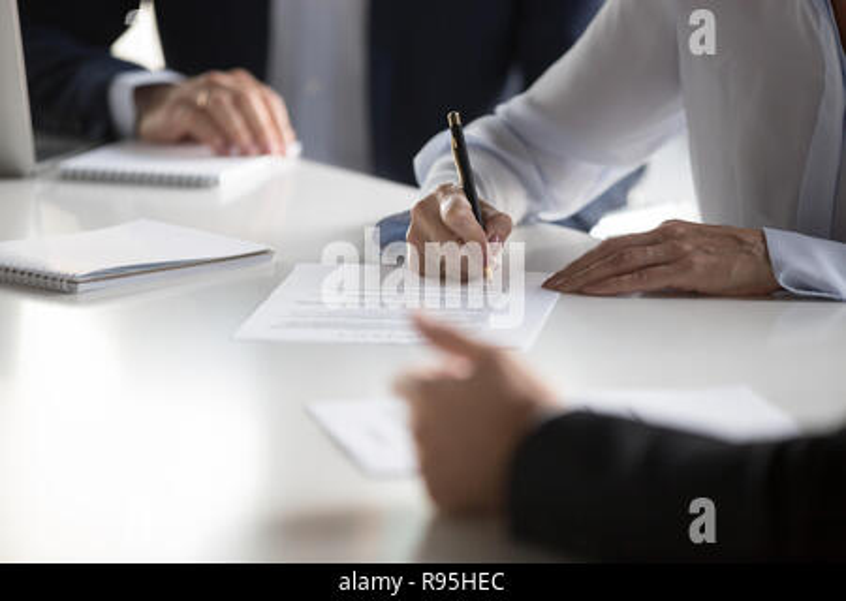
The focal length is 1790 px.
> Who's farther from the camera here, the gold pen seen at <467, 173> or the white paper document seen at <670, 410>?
The gold pen
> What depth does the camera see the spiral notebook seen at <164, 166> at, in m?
Approx. 1.709 meters
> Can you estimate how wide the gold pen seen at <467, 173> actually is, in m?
Approx. 0.010 meters
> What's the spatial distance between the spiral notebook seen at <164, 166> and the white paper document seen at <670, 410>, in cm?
Approx. 79.1 centimeters
